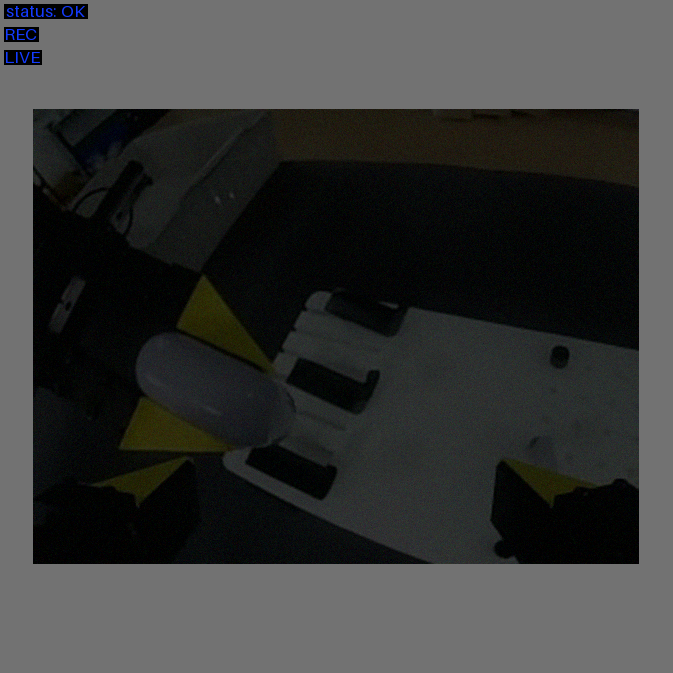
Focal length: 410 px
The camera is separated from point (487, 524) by 20 cm.
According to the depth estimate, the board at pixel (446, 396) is 25 cm from the camera.
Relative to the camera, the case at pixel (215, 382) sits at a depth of 11 cm.
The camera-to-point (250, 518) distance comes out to 26 cm.
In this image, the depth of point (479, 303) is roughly 28 cm.
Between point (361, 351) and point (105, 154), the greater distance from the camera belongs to point (105, 154).
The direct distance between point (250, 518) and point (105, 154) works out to 424 cm.
